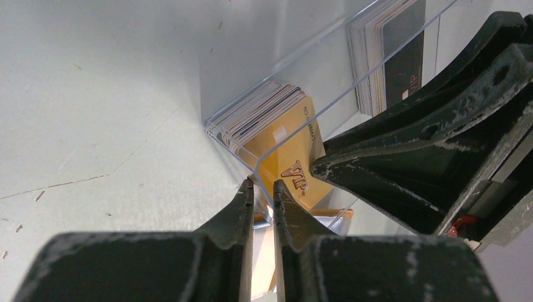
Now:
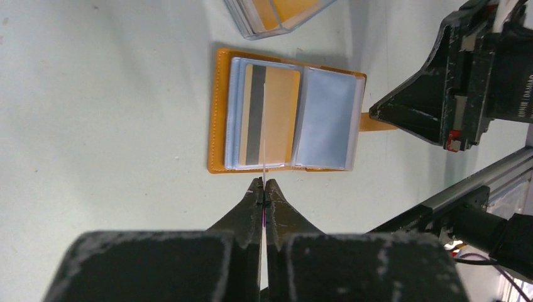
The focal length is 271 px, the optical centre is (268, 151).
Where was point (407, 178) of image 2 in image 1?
hidden
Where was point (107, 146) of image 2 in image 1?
out of view
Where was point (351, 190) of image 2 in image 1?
hidden
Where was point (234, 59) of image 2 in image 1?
hidden
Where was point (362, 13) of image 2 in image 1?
hidden
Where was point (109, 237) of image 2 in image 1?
on the gripper
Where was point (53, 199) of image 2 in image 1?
out of view
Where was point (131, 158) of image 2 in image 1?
out of view
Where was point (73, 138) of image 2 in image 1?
out of view
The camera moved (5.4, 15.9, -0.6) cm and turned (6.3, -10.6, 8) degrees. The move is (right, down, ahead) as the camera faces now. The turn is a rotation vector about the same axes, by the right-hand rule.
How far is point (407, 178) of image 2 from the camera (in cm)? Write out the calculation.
Match in image 1: hidden, so can't triangulate
Depth by eye ≈ 38.3 cm
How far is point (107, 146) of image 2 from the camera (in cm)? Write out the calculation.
Match in image 1: out of view, so can't triangulate
Depth by eye ≈ 19.3 cm
